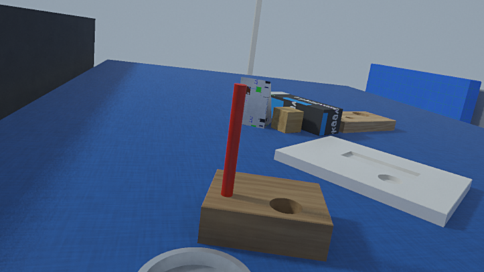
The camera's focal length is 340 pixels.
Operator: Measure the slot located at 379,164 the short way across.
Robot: Approx. 2.6 cm
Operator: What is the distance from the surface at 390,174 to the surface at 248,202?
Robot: Approx. 17.7 cm
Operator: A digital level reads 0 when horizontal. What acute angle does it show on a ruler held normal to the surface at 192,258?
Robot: Approx. 9 deg
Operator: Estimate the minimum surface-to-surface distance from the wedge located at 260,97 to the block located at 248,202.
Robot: Approx. 22.7 cm
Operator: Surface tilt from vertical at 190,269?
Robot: Approx. 90 deg
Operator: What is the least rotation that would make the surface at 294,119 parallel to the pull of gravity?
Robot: Approx. 0 deg
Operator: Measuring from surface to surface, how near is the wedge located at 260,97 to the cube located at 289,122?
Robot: Approx. 0.7 cm
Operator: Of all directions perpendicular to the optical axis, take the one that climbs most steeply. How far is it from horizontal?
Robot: Approx. 74 deg
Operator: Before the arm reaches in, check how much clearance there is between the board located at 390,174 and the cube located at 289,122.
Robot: Approx. 5.1 cm
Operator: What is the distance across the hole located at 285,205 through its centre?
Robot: Approx. 2.0 cm
